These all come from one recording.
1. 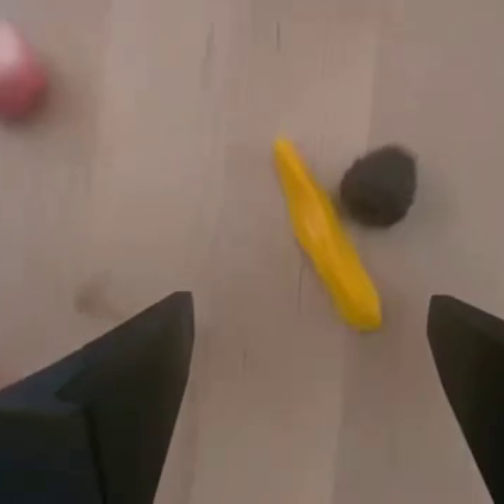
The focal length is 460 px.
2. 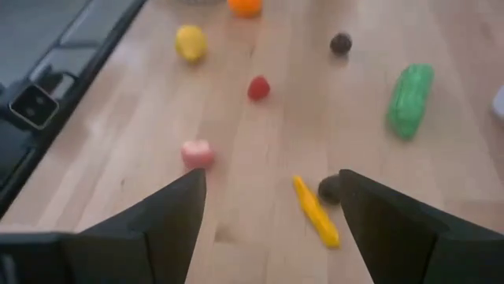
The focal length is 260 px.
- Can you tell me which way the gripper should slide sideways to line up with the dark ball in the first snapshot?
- right
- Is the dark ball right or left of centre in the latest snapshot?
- right
